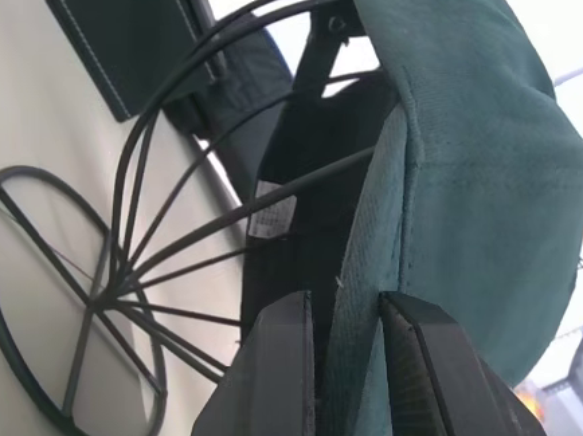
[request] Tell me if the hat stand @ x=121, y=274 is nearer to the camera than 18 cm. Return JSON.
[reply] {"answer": false}
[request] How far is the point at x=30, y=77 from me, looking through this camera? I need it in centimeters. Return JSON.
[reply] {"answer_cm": 27.6}
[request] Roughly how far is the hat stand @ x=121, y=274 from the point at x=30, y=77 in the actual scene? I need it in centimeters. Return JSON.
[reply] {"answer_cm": 11.4}
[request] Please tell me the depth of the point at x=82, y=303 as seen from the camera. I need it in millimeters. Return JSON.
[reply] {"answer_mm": 227}
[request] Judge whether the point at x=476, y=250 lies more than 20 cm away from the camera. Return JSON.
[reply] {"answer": false}
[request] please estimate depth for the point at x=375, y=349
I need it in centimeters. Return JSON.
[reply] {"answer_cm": 9.9}
